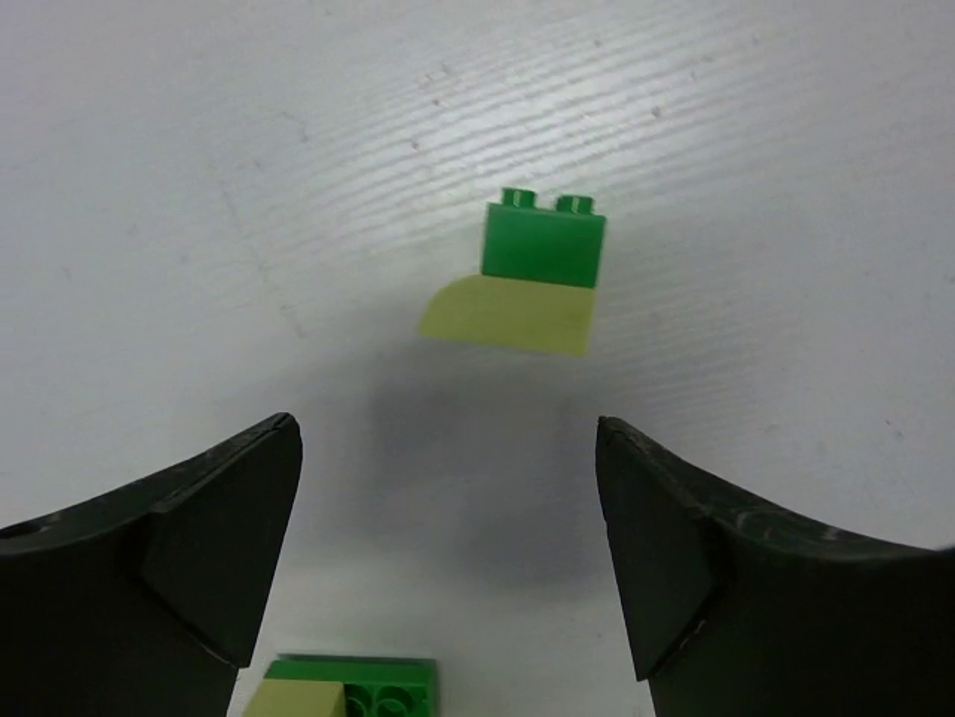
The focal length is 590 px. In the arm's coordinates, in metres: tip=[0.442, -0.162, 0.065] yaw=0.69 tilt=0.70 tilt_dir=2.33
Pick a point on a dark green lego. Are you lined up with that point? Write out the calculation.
Dark green lego: pixel (531, 245)
Spot straight below the gripper: (461, 385)
Error right in the image ≈ 0.022 m
Error up in the image ≈ 0.047 m
Image right, in the arm's axes = (cos(yaw), sin(yaw)) = (cos(0.69), sin(0.69)) = (0.771, 0.637)
Image up, in the arm's axes = (-sin(yaw), cos(yaw)) = (-0.637, 0.771)
Move = error right × image right + error up × image up = 0.022 × (0.771, 0.637) + 0.047 × (-0.637, 0.771) = (-0.013, 0.050) m
New position = tip + move = (0.442, -0.162) + (-0.013, 0.050) = (0.429, -0.112) m
Length of the move = √((-0.013)² + 0.050²) = 0.052 m
Lined up (within 0.02 m)? 0.052 ≥ 0.02, so no
